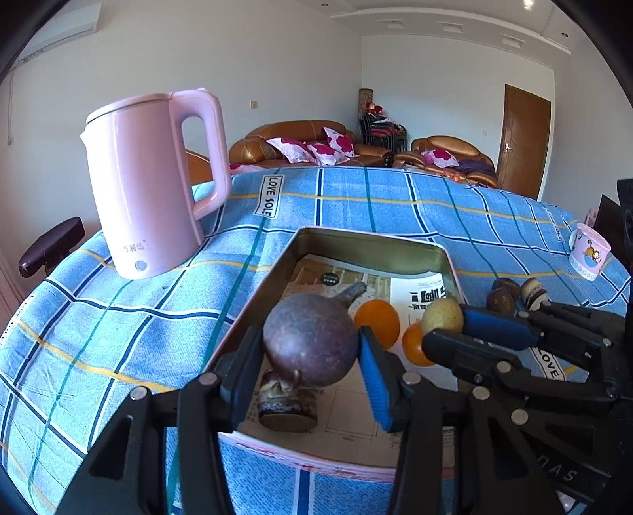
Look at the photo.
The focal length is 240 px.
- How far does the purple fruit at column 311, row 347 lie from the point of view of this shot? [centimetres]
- about 9.5 centimetres
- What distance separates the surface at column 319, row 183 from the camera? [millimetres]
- about 374 millimetres
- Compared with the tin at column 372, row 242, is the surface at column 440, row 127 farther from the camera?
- yes
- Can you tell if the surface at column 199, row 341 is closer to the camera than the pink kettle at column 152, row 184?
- yes
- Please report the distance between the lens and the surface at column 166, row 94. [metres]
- about 0.179 metres
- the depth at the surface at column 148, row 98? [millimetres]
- about 161 millimetres
